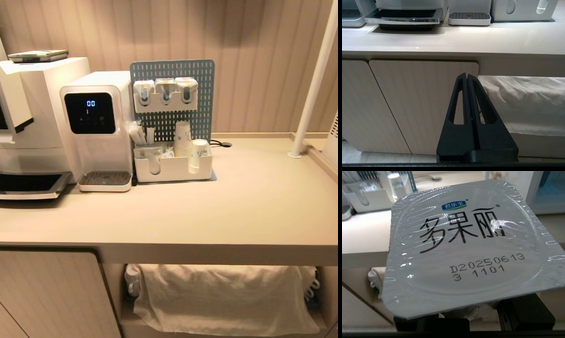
> How far from the camera would you say point <434, 183> is?
A. 35.9 inches B. 23.8 inches
A
> Please report the distance between the lens and point <529, 193>.
A. 12.7 inches B. 20.5 inches C. 7.8 inches
B
> Compute the depth of point <375, 302> in camera coordinates.
A. 37.5 inches B. 62.9 inches C. 22.3 inches D. 13.3 inches
A
> Does point <537, 193> lie farther from the camera than point <347, 277>?
A. Yes B. No
B
